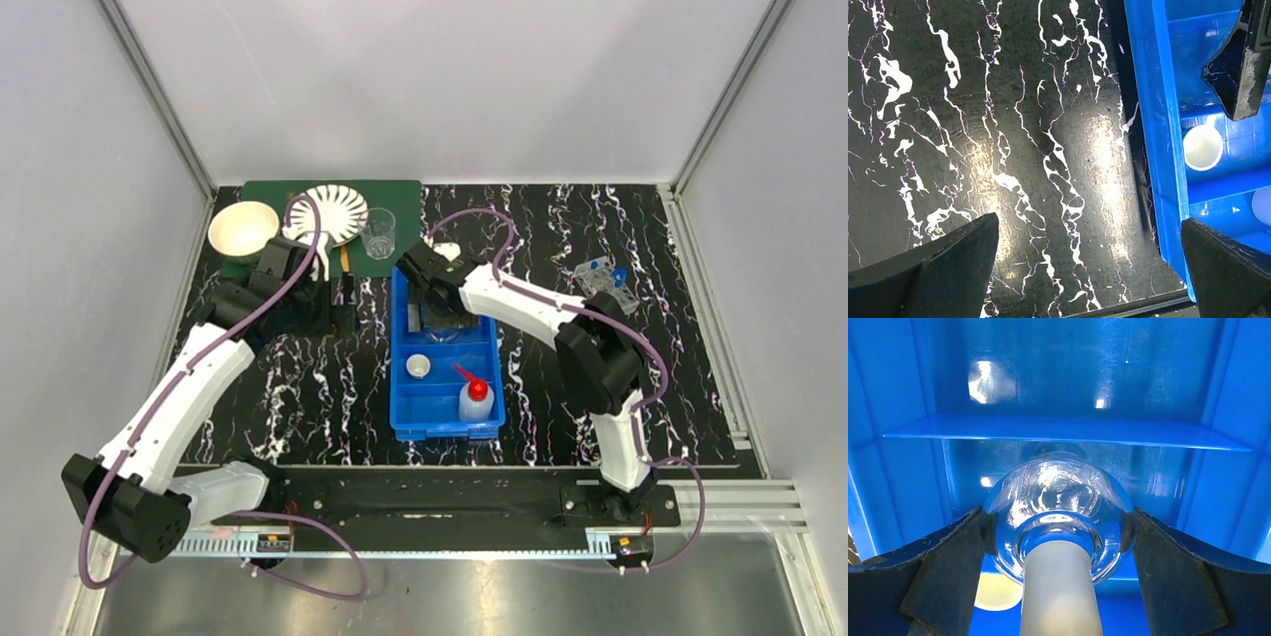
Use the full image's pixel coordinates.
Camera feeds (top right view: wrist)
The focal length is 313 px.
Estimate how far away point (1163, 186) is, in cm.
30.5
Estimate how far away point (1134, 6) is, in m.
0.274
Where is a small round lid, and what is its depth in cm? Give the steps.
Pixel: (1201, 146)
Edges: (1203, 124), (1203, 171)
Apparent size = 171 - 124 = 47 px
Actual size ≈ 4.6 cm
Distance from the camera = focal length · actual size / apparent size = 313 · 4.6 / 47 = 30.6 cm
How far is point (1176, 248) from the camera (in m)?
0.318
